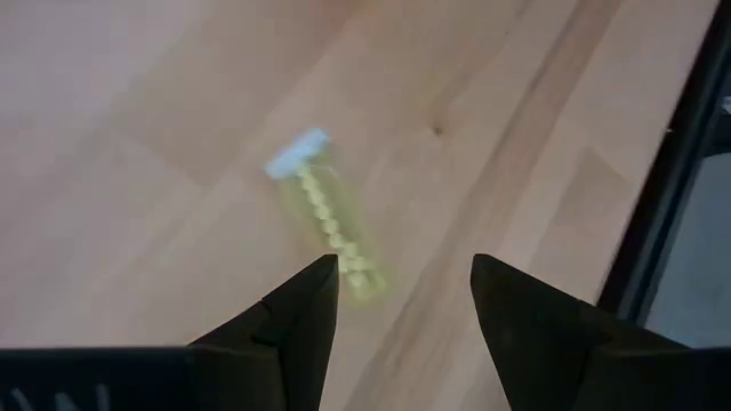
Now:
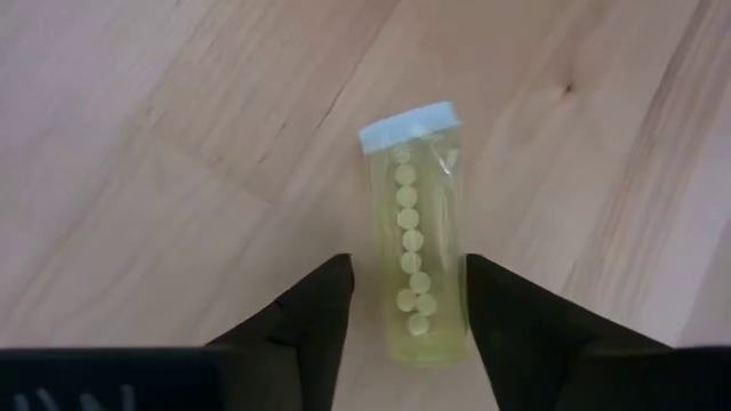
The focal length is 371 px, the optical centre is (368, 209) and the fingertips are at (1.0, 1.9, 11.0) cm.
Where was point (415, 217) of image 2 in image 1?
[326, 210]
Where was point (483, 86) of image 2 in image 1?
[373, 124]
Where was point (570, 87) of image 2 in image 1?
[439, 131]
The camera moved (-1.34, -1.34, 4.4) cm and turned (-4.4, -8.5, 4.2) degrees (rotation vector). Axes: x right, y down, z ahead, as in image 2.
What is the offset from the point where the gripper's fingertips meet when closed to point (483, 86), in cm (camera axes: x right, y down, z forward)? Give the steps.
Same point in image 1: (373, 124)
Lens distortion: small
Corrected for the turn = (373, 124) rotated by (4.4, 8.5, -4.2) degrees = (422, 90)
Shift in x = 422 - 483 = -61 px
Pixels from centre = 422 - 368 = 54 px
Depth = (focal length * move right - pixels from centre * move ahead) / shift = (371 * (-1.34) - 54 * 4.4) / (-61) = (-497.14 - 237.6) / (-61) = -734.74 / (-61) = 12.0 cm
Right of the camera = (x - centre x) * depth / focal length = (483 - 368) * 12.0 / 371 = 3.7 cm
Down from the camera = (y - centre y) * depth / focal length = (86 - 209) * 12.0 / 371 = -4.0 cm
Offset = (right, down, depth) - fingertips = (3.7, -4.0, 12.0) - (1.0, 1.9, 11.0) = (2.7, -5.9, 1.0) cm
If I closed now, would that point be between the fingertips? no
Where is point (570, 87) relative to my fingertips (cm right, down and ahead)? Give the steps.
Same point in image 1: (439, 131)
Lens distortion: small
Corrected for the turn = (439, 131) rotated by (4.4, 8.5, -4.2) degrees = (493, 89)
Shift in x = 493 - 570 = -77 px
Pixels from centre = 493 - 368 = 125 px
Depth = (focal length * move right - pixels from centre * move ahead) / shift = (371 * (-1.34) - 125 * 4.4) / (-77) = (-497.14 - 550) / (-77) = -1047.14 / (-77) = 13.6 cm
Right of the camera = (x - centre x) * depth / focal length = (570 - 368) * 13.6 / 371 = 7.4 cm
Down from the camera = (y - centre y) * depth / focal length = (87 - 209) * 13.6 / 371 = -4.5 cm
Offset = (right, down, depth) - fingertips = (7.4, -4.5, 13.6) - (1.0, 1.9, 11.0) = (6.4, -6.4, 2.6) cm
If I closed now, would that point be between the fingertips? no
